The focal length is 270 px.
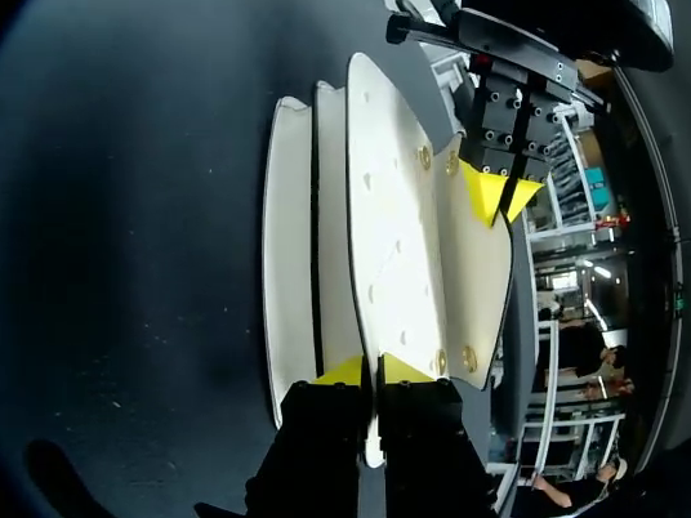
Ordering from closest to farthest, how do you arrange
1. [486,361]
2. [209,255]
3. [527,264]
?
[209,255]
[486,361]
[527,264]

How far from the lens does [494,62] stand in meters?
0.09

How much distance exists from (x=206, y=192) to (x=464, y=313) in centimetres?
16.9

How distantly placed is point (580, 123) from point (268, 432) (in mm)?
3140

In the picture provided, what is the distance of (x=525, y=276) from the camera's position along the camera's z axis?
1.05m

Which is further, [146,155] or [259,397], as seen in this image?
[259,397]

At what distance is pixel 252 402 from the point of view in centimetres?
11.4

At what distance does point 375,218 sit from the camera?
0.12 metres

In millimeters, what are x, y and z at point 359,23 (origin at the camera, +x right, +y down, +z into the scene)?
(9, -306, 257)

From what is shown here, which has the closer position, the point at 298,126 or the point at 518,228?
the point at 298,126

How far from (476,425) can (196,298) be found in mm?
452

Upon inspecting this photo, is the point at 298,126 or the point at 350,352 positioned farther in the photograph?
the point at 298,126

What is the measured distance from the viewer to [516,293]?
0.82 metres

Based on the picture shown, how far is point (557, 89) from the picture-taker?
9.2 cm

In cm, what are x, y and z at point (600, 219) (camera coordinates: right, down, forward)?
(221.4, -33.5, 158.9)

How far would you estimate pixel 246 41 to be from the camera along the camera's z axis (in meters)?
0.13

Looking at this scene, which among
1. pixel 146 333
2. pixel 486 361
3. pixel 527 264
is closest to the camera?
pixel 146 333

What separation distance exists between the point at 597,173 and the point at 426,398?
2.81m

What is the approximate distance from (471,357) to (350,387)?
0.387 feet

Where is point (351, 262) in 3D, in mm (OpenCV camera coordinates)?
(2, 1, 100)

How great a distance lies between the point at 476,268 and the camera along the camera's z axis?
162 millimetres

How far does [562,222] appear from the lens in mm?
1876

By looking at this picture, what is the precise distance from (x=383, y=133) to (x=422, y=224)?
6.3cm
